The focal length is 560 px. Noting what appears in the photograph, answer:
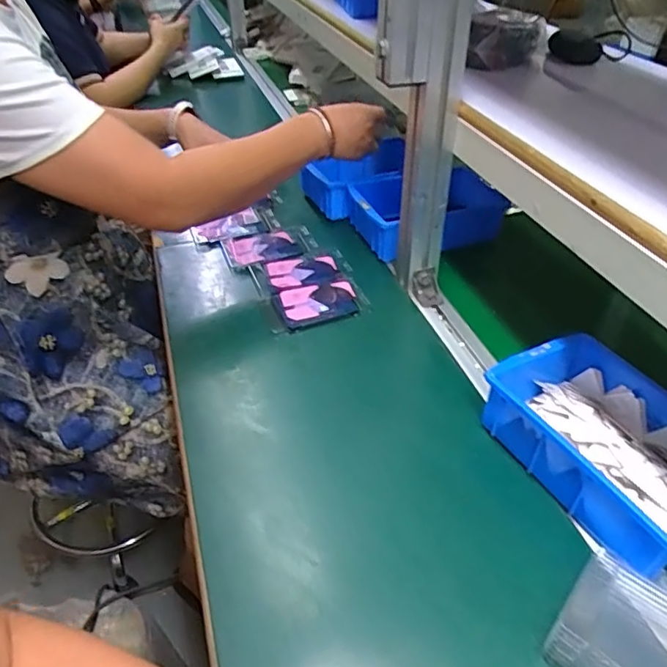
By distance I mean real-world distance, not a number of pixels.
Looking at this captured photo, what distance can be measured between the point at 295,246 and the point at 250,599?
46.4 cm

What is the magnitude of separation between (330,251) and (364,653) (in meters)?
0.494

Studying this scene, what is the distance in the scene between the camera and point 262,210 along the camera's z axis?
2.695 ft

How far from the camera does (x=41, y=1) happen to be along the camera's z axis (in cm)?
106.6

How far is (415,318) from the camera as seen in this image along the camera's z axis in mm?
672

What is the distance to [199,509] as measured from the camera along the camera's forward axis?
1.602ft

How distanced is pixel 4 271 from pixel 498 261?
64.1 cm

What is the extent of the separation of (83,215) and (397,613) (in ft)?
1.970

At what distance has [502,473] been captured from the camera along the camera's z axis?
1.631 ft

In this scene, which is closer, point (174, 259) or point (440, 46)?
point (440, 46)

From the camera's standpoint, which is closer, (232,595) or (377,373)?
(232,595)

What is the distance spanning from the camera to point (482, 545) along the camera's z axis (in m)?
0.448

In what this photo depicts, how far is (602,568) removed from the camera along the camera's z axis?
0.395 metres

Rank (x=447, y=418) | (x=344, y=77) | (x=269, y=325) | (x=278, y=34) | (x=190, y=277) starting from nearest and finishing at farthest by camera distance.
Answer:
1. (x=447, y=418)
2. (x=269, y=325)
3. (x=190, y=277)
4. (x=344, y=77)
5. (x=278, y=34)

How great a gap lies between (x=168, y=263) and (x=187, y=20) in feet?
3.141

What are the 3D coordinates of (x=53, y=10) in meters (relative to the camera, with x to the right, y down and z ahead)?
(-0.531, -0.612, 1.071)

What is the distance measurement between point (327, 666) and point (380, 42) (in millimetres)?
508

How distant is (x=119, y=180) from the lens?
1.941 ft

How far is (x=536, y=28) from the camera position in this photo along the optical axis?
0.663 metres

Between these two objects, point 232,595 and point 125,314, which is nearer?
point 232,595

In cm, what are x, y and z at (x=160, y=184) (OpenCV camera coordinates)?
(-18.9, -16.2, 61.5)

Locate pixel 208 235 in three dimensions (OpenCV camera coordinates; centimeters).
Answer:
(-17.3, -13.6, 78.3)

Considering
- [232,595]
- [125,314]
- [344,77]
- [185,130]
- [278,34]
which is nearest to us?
[232,595]
